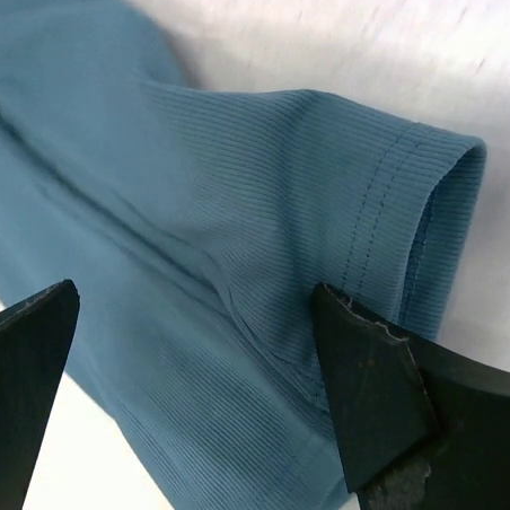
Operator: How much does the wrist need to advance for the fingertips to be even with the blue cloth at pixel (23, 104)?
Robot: 89 millimeters.
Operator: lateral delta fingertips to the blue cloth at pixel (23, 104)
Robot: Left by 78 millimeters.
